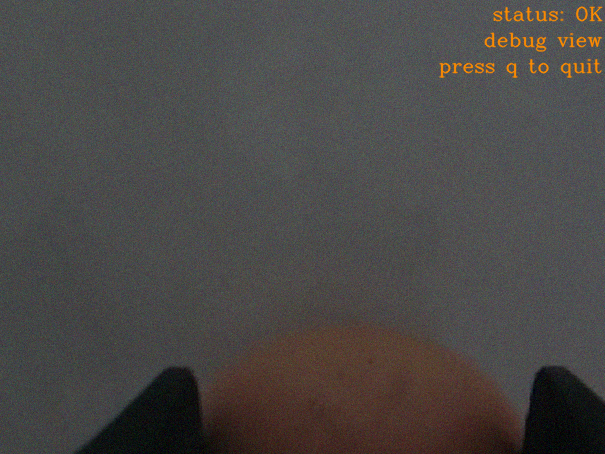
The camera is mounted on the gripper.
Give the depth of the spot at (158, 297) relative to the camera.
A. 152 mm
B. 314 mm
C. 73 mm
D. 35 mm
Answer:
A
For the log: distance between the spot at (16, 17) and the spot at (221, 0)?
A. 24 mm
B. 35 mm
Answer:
B
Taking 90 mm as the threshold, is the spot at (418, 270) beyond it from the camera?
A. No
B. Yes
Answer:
B
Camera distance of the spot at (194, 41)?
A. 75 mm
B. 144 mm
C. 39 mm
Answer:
B
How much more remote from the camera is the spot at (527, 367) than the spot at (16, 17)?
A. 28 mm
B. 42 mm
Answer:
A
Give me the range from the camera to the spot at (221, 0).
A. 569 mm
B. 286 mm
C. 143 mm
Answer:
C
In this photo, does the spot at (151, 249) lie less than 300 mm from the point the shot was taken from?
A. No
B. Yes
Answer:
B
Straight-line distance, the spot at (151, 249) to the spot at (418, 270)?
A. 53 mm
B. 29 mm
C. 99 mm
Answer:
A
